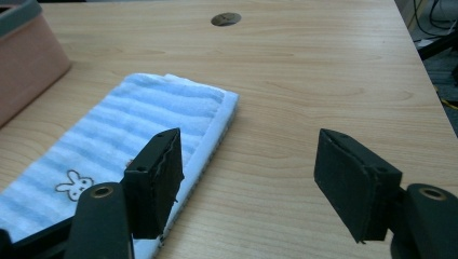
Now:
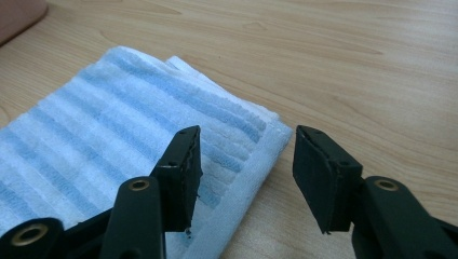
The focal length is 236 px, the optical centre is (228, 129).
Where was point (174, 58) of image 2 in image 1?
[168, 74]
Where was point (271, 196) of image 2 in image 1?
[235, 135]
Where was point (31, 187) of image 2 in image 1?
[100, 149]
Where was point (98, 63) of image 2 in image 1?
[122, 84]
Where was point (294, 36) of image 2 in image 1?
[240, 54]
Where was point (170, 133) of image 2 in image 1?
[173, 111]
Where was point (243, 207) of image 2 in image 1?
[218, 133]
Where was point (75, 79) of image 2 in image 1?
[107, 96]
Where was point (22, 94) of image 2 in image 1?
[69, 115]
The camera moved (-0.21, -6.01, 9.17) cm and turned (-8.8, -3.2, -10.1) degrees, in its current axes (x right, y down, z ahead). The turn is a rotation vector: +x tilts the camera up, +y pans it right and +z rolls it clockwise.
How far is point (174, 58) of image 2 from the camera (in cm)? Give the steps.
Match in image 1: (168, 74)
Lens distortion: small
With the camera's turn undone = (168, 74) rotated by (8.8, 3.2, 10.1) degrees = (193, 26)
Parallax in y = 26 - 58 = -32 px
Pixels from centre = 26 - 129 = -103 px
Depth = (focal length * move down - pixels from centre * move ahead) / parallax = (236 * (-6.01) - (-103) * 9.17) / (-32) = (-1418.36 - (-944.51)) / (-32) = -473.85 / (-32) = 14.8 cm
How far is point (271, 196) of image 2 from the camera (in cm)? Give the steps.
Match in image 1: (235, 135)
Lens distortion: small
With the camera's turn undone = (235, 135) rotated by (8.8, 3.2, 10.1) degrees = (250, 101)
Parallax in y = 101 - 196 = -95 px
Pixels from centre = 101 - 129 = -28 px
Depth = (focal length * move down - pixels from centre * move ahead) / parallax = (236 * (-6.01) - (-28) * 9.17) / (-95) = (-1418.36 - (-256.76)) / (-95) = -1161.6 / (-95) = 12.2 cm
